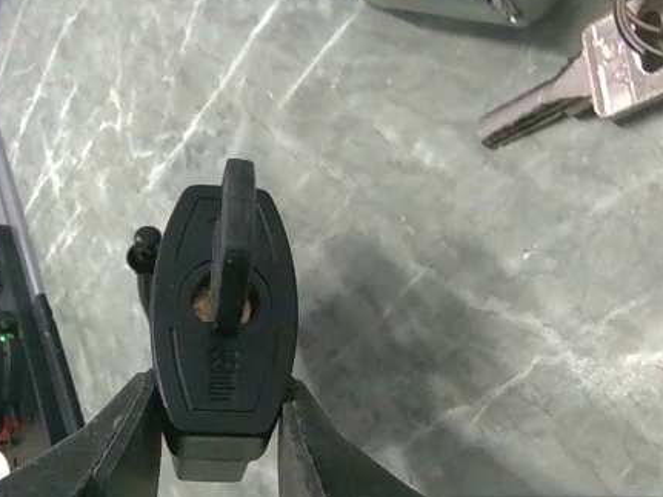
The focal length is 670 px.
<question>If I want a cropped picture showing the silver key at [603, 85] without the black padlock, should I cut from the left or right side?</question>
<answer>left</answer>
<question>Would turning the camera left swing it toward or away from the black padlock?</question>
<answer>toward</answer>
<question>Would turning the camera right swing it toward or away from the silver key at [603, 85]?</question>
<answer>toward</answer>
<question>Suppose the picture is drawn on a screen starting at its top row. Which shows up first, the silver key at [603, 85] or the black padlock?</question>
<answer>the silver key</answer>
